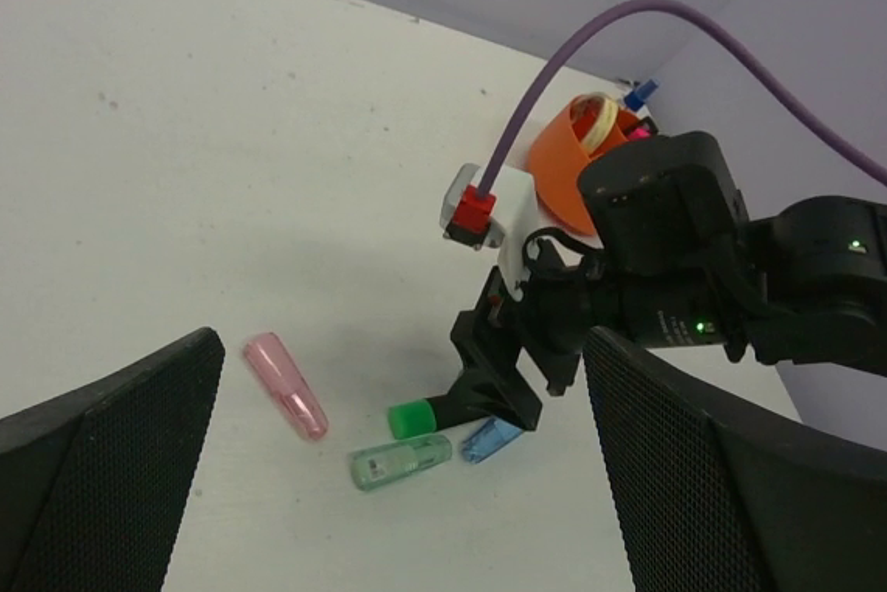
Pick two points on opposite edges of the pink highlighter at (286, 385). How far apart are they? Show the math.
Physical size ≈ 8.6 cm
Edge pixels: (254, 337), (320, 437)
Apparent size = √((320 − 254)² + (437 − 337)²) = 120 px
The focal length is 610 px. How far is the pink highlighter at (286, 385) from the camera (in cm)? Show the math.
Depth = focal length × physical size ÷ apparent size = 610 × 8.6 ÷ 120 = 43.7 cm
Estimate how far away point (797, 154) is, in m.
0.84
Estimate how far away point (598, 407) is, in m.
0.14
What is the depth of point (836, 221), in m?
0.29
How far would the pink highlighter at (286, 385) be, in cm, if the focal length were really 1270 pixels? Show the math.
Depth = focal length × physical size ÷ apparent size = 1270 × 8.6 ÷ 120 = 91.0 cm
